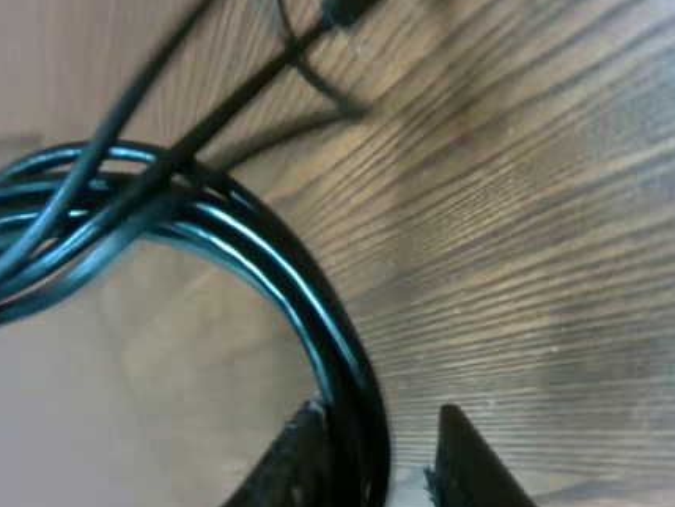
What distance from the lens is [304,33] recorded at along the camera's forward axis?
0.22 meters

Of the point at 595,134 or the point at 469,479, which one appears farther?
the point at 595,134

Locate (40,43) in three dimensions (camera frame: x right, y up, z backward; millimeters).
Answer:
(-356, 254, -648)

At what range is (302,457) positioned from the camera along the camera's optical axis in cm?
7.2

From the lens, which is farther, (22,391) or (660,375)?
(22,391)

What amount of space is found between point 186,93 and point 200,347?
8.77 inches

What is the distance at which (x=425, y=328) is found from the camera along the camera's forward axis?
0.696 ft

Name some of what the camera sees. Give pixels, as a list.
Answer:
- cables (343, 386)

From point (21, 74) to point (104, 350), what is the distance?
42.3 centimetres

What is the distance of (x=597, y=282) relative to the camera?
5.64 inches

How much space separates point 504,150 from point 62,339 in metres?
0.86

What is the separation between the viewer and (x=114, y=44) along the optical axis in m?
0.43

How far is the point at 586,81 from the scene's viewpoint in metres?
0.13

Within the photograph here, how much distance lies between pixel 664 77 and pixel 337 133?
0.14 metres

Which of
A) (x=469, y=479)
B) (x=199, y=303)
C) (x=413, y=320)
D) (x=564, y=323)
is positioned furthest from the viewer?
(x=199, y=303)

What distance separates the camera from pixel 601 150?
131mm

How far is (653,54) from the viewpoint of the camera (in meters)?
0.12

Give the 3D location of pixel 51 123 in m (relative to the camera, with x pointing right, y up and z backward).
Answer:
(-0.383, 0.176, -0.727)
